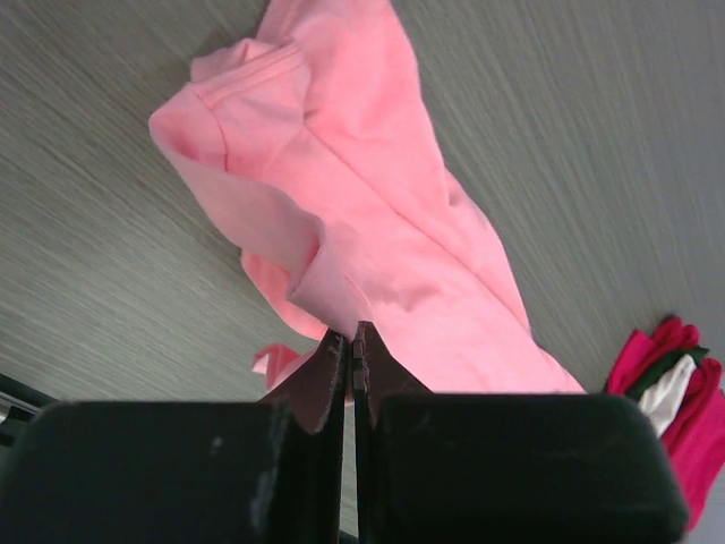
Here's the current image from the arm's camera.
the point at (252,324) camera range ... 315mm.
the point at (467,155) → the point at (600,282) length ... 258mm.
depth diff the point at (671,121) - the point at (207,279) ... 172mm.
closest between the point at (416,282) and the point at (127,232) ... The point at (127,232).
est. distance the point at (127,232) to the point at (671,121) ... 522mm.
